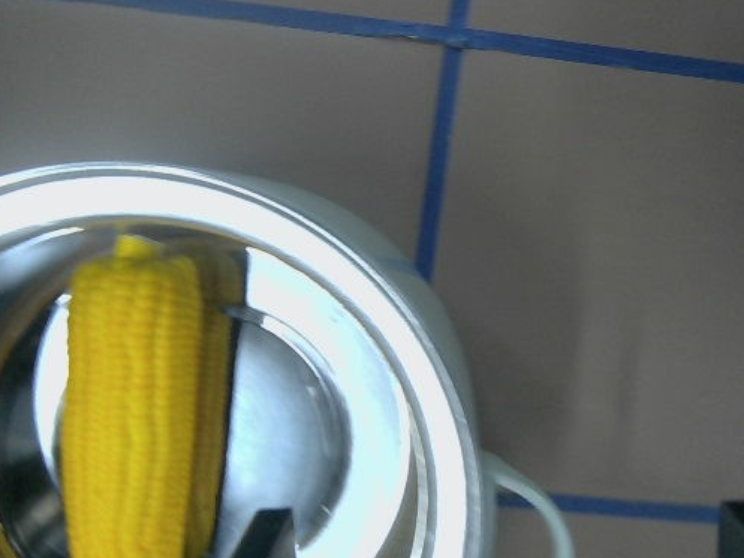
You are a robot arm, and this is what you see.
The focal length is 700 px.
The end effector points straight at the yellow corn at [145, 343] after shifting 0.13 meters left and 0.02 meters up.
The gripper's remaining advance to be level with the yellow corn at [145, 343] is 0.11 meters.
